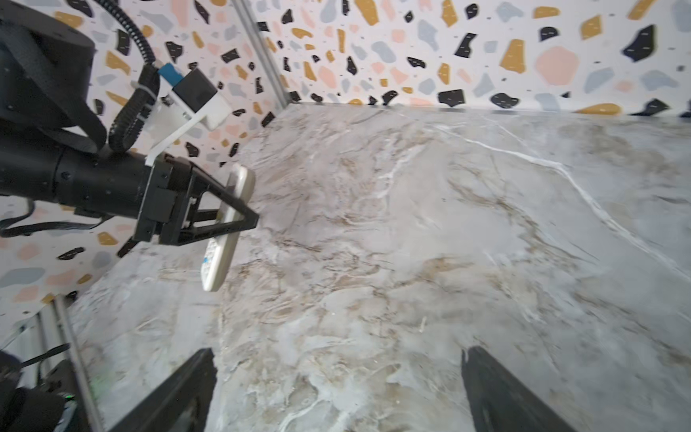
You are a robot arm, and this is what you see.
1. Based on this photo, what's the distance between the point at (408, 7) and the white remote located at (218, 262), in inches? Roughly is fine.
21 inches
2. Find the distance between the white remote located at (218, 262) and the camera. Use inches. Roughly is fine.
11 inches
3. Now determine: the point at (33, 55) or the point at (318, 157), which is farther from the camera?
the point at (318, 157)
